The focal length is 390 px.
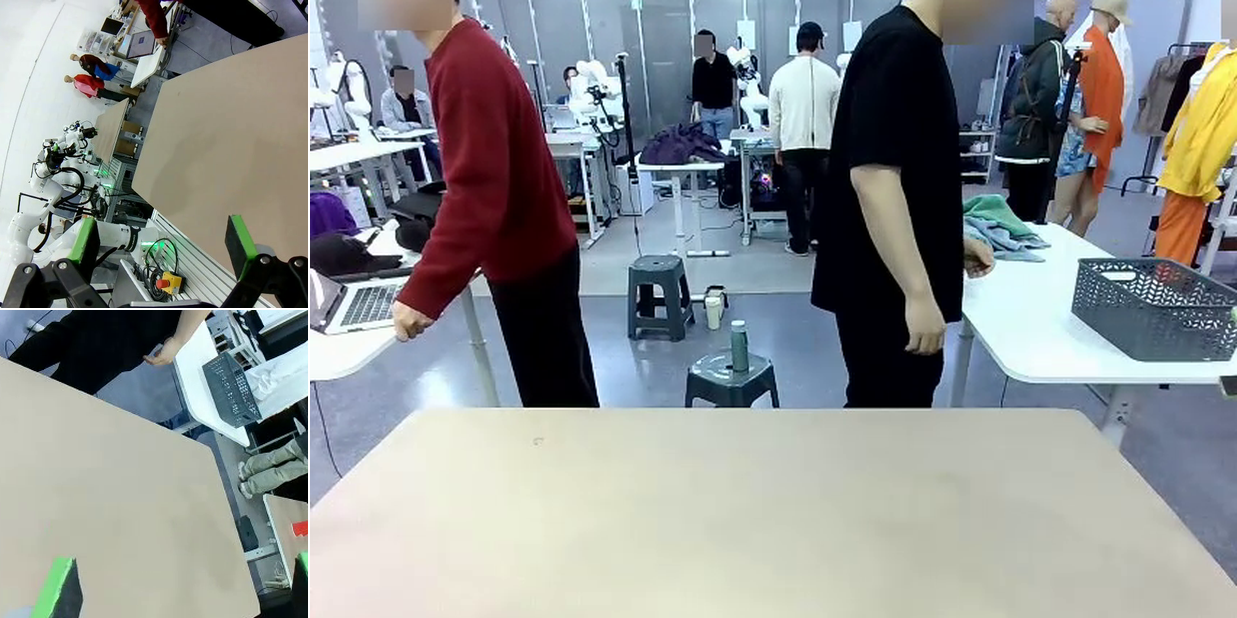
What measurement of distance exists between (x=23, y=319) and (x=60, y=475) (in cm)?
174.5

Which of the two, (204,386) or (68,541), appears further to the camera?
(204,386)

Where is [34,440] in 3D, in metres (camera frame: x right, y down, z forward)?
(-0.209, -0.040, 0.654)

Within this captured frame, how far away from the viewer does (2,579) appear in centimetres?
49.7

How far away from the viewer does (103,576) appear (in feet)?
2.185

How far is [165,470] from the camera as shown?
1006 millimetres

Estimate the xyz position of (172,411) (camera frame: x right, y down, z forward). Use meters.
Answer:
(0.152, -0.446, 3.284)

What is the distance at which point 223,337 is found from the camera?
3.454 meters

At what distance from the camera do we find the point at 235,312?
3521 millimetres

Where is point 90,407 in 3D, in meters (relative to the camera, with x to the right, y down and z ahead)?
(-0.138, -0.122, 0.832)

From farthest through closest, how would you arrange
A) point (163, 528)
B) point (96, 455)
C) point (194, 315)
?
point (194, 315)
point (163, 528)
point (96, 455)

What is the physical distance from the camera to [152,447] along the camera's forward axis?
99.5cm

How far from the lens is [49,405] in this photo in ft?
2.359

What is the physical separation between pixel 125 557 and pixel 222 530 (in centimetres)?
49.0

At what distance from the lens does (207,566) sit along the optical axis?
0.985 m

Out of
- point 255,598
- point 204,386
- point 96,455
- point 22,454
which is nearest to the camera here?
point 22,454

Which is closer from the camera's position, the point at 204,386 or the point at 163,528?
the point at 163,528

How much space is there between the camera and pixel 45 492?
0.631 m

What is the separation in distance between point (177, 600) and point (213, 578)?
0.663 feet

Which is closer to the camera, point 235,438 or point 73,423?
point 73,423

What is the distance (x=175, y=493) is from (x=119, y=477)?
0.726 ft

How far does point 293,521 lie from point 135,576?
1808 millimetres

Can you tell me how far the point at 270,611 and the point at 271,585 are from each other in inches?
36.83
